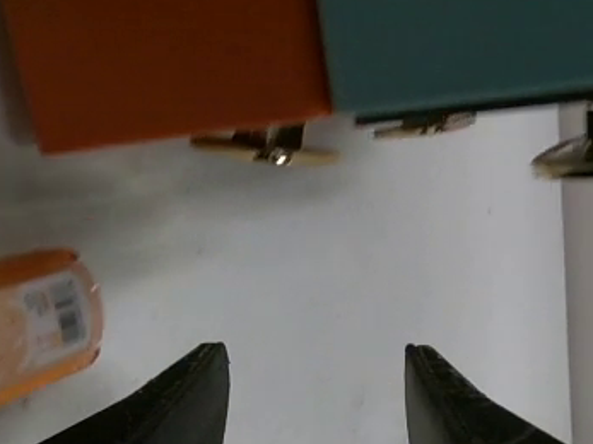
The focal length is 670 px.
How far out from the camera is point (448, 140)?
344 millimetres

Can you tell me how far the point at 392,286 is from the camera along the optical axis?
0.29m

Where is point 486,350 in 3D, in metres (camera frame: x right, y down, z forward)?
(0.112, 0.076, 0.385)

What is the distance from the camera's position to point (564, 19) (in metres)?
0.08

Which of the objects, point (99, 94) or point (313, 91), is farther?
point (99, 94)

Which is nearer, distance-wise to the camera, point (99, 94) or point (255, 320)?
point (99, 94)

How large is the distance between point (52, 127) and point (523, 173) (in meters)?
0.37

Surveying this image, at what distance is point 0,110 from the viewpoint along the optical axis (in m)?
0.14

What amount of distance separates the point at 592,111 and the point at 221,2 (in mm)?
63

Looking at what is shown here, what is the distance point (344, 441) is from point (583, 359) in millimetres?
393

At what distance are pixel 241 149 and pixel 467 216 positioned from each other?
0.793 feet

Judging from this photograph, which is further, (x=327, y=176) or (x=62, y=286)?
(x=327, y=176)

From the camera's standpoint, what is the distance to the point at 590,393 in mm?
567

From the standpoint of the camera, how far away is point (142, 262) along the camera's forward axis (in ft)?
0.57

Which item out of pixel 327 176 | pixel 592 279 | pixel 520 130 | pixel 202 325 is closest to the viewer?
pixel 202 325

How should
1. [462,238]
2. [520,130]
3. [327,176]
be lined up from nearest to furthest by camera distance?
[327,176] → [462,238] → [520,130]

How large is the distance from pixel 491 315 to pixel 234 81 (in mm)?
318

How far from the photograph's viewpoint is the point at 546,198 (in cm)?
49.8

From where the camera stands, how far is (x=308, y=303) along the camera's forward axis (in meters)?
0.23

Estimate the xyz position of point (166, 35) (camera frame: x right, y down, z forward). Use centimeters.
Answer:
(-2.2, -3.1, 11.7)

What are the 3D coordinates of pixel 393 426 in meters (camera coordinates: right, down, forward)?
(0.043, 0.090, 0.286)

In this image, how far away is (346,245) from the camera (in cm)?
25.6

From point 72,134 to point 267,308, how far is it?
0.10 metres
